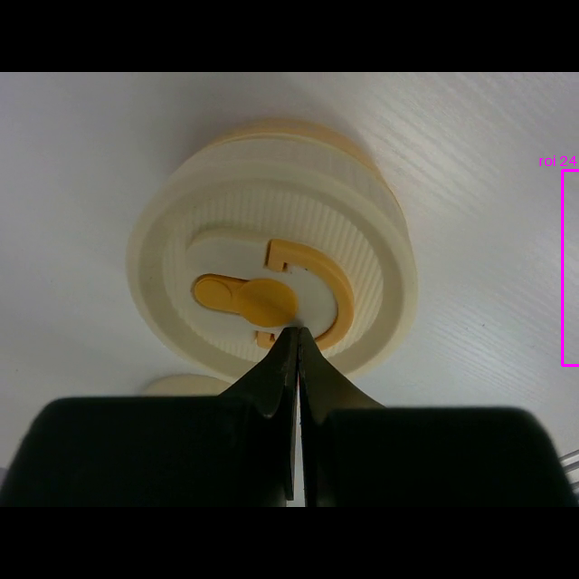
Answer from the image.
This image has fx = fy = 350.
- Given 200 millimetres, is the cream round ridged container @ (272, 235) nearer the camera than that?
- yes
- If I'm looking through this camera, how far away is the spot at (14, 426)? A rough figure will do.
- 342 millimetres
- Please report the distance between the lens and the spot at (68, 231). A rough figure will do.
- 204 millimetres
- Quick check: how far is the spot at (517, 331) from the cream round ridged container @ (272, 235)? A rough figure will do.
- 183 millimetres
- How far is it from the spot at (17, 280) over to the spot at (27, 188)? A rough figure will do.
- 74 millimetres
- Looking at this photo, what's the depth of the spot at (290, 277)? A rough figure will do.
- 133 millimetres
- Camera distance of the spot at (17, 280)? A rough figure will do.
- 230 millimetres
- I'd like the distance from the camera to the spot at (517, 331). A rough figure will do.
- 222 millimetres
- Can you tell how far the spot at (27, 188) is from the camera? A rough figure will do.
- 190 millimetres
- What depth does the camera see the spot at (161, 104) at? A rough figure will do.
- 160 millimetres
